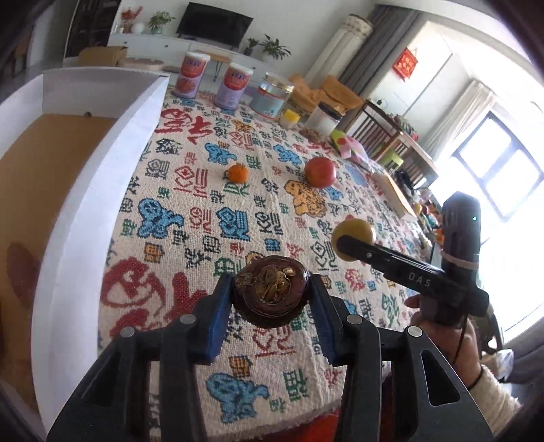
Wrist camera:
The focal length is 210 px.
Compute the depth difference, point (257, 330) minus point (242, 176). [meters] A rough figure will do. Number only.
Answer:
-0.11
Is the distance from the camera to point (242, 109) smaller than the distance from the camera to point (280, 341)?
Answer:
Nope
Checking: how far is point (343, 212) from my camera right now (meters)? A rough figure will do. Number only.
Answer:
0.42
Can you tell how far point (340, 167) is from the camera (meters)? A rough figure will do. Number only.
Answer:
0.58
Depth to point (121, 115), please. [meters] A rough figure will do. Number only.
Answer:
0.27
